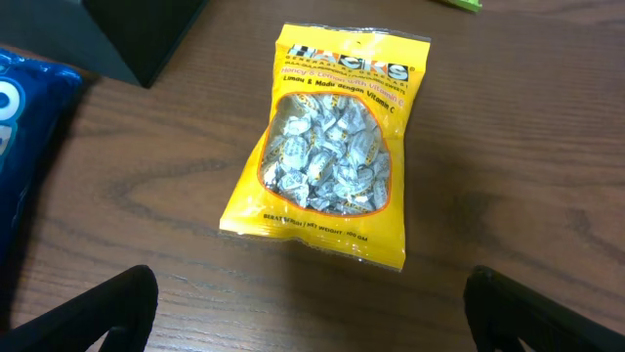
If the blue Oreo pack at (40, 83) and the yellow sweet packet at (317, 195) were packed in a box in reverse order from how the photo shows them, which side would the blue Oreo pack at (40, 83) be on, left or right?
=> Right.
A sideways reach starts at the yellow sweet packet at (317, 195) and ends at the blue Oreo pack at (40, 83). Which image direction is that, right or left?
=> Left.
